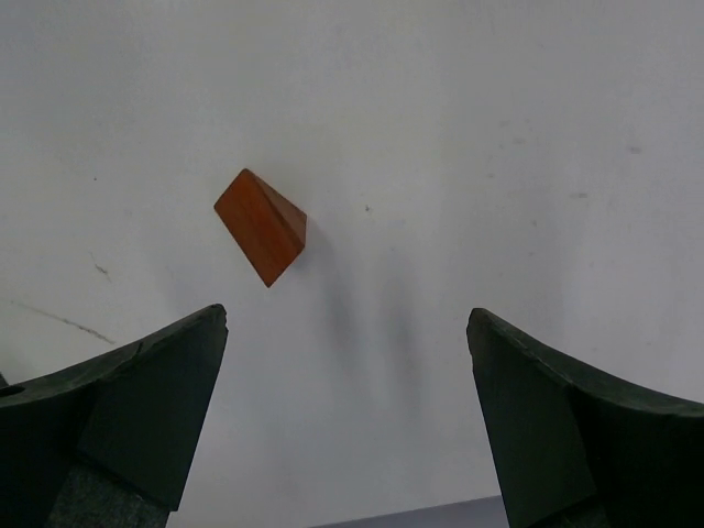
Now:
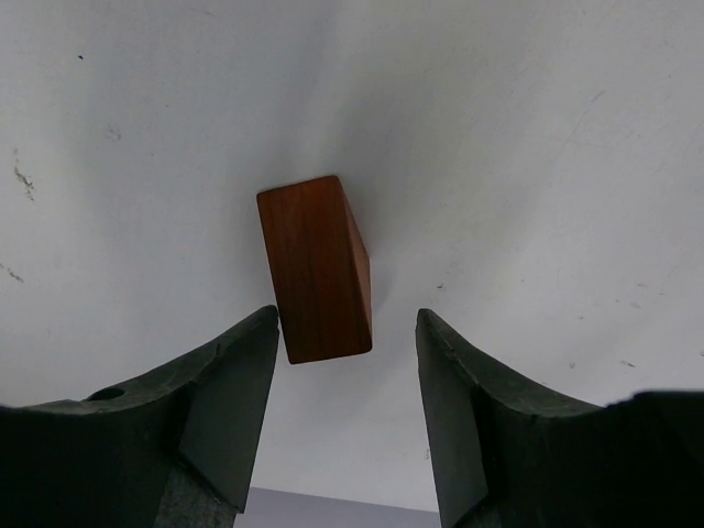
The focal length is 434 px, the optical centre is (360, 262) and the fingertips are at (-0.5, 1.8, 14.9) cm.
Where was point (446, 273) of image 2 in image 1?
[368, 196]
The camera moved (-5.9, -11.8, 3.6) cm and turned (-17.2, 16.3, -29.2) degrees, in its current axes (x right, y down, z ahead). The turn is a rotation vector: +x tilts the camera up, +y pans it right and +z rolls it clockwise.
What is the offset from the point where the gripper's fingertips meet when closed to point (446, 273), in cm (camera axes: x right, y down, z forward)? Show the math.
Match in image 1: (368, 196)
Lens distortion: small
Corrected for the turn = (368, 196) rotated by (17.2, -16.3, 29.2) degrees = (313, 35)
Parallax in y = 35 - 273 = -238 px
Pixels from centre = 35 - 262 = -227 px
Depth = (focal length * move down - pixels from centre * move ahead) / parallax = (434 * (-11.8) - (-227) * 3.6) / (-238) = (-5121.2 - (-817.2)) / (-238) = -4304 / (-238) = 18.1 cm
Right of the camera = (x - centre x) * depth / focal length = (446 - 360) * 18.1 / 434 = 3.6 cm
Down from the camera = (y - centre y) * depth / focal length = (273 - 262) * 18.1 / 434 = 0.5 cm
From the fingertips = (right, down, depth) - fingertips = (3.6, 0.5, 18.1) - (-0.5, 1.8, 14.9) = (4.1, -1.3, 3.2) cm
Between the fingers? no
